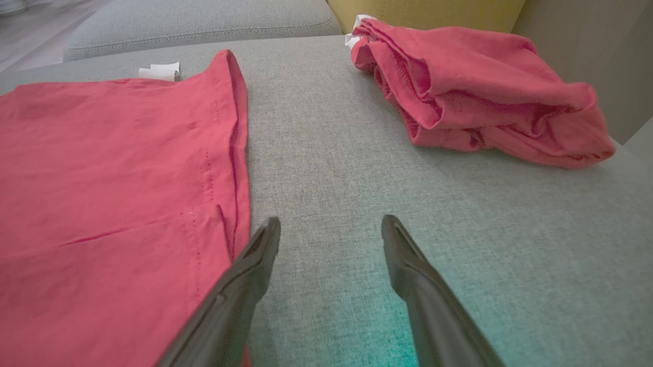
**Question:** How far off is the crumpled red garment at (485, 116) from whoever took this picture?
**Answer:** about 5.4 in

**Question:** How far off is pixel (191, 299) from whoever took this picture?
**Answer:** about 3.7 in

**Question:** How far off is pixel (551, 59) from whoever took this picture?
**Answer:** about 16.6 in

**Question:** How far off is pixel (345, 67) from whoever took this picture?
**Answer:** about 9.2 in

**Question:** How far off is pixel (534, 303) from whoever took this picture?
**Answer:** about 4.2 in

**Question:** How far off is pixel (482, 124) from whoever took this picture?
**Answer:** about 5.5 in

